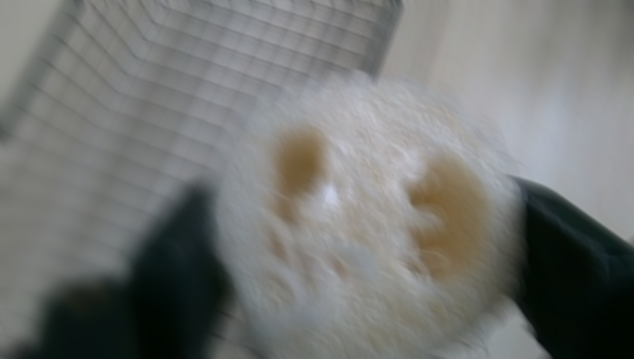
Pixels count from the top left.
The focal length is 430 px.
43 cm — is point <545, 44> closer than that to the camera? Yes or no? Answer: Yes
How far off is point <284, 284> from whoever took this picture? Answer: 7.7 cm
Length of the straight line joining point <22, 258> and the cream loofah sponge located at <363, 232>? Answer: 25.8 cm
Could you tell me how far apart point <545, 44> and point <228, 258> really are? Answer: 29.9 cm
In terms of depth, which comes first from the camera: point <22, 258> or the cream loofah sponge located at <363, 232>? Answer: The cream loofah sponge located at <363, 232>
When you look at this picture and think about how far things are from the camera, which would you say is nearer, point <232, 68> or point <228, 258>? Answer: Point <228, 258>
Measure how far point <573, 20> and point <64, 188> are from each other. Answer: 35.8 cm
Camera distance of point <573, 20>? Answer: 30.1 cm
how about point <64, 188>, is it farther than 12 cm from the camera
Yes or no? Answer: Yes
